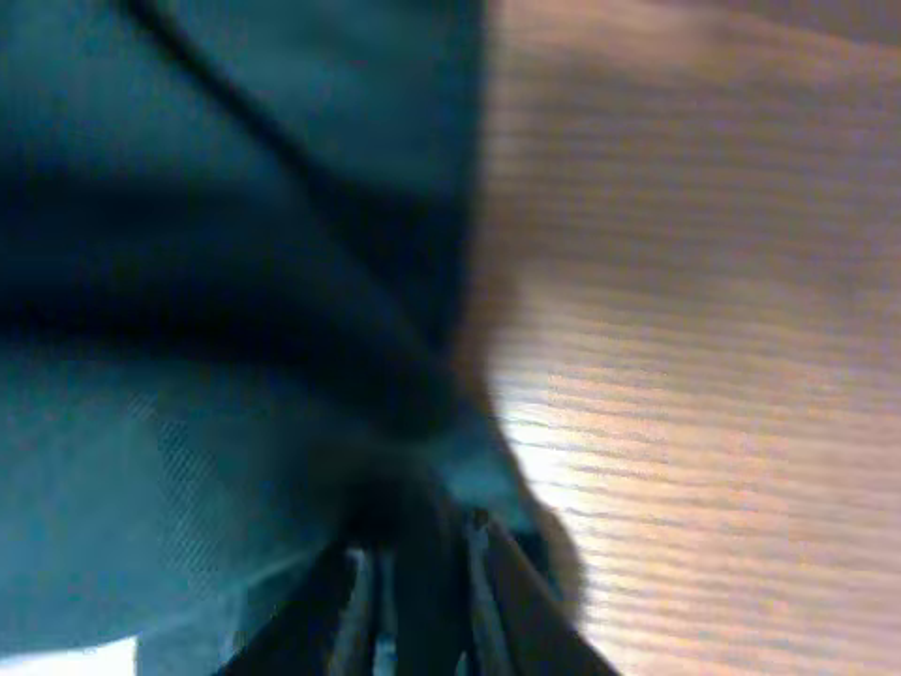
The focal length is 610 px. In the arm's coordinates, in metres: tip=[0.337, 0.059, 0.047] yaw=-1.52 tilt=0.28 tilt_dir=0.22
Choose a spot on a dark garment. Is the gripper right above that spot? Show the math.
Dark garment: at (141, 316)
Going straight down, the gripper lands at: (433, 448)
Offset right in the picture ≈ -0.066 m
Offset up in the picture ≈ 0.031 m
Picture right, in the arm's axes = (cos(yaw), sin(yaw)) = (cos(-1.52), sin(-1.52)) = (0.051, -0.999)
Picture up, in the arm's axes = (-sin(yaw), cos(yaw)) = (0.999, 0.051)
Move = offset right × picture right + offset up × picture up = -0.066 × (0.051, -0.999) + 0.031 × (0.999, 0.051) = (0.028, 0.068) m
Goal = tip + move = (0.337, 0.059) + (0.028, 0.068) = (0.365, 0.127) m
Length of the move = √(0.028² + 0.068²) = 0.074 m
Lined up (within 0.02 m)? 0.074 ≥ 0.02, so no
